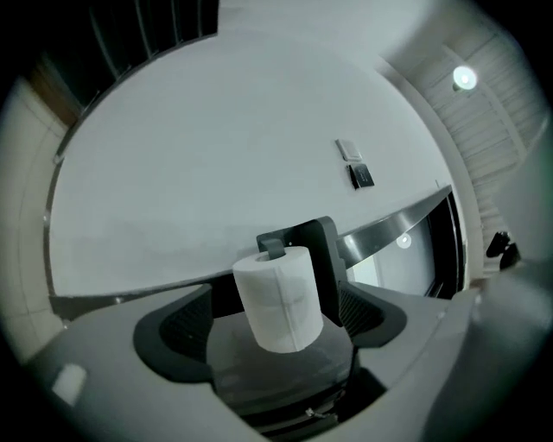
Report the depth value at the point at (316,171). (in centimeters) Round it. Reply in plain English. Relative to the camera, the point at (316,171) sits at a depth of 35 centimeters.
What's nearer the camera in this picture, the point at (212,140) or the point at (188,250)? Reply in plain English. For the point at (212,140) versus the point at (188,250), closer to the camera is the point at (188,250).
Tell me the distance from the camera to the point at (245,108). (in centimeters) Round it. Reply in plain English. From where the picture was taken, the point at (245,108) is about 33 centimeters away.
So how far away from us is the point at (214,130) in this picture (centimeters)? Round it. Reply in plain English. The depth at the point at (214,130) is 29 centimeters.
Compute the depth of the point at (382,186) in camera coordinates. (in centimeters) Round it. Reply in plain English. The point at (382,186) appears at a camera distance of 43 centimeters.
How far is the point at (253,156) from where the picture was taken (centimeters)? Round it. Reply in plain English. The point at (253,156) is at a depth of 31 centimeters.
